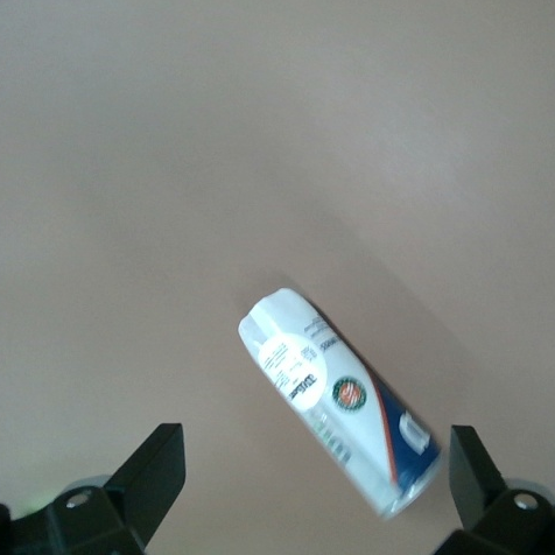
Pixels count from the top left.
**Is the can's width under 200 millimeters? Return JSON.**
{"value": true}

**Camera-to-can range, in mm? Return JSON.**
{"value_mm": 361}

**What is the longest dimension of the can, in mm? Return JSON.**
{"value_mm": 210}

